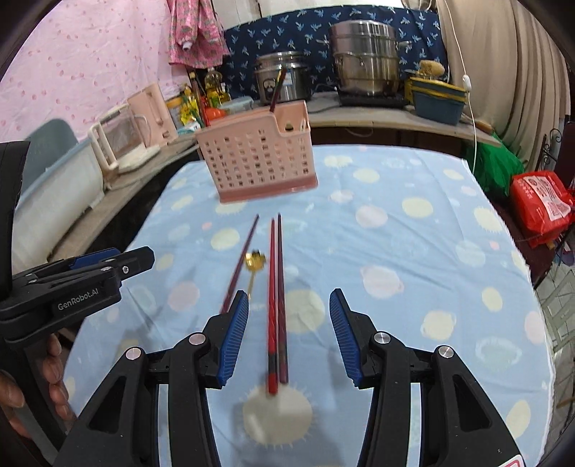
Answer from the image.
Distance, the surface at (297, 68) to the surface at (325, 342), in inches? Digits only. 39.4
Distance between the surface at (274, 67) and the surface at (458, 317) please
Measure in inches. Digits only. 40.1
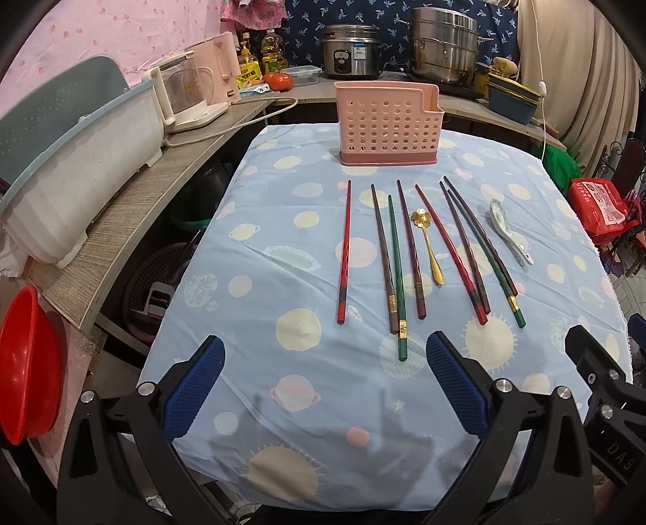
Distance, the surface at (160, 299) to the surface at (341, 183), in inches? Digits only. 20.3
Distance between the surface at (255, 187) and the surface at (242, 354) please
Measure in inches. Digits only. 11.3
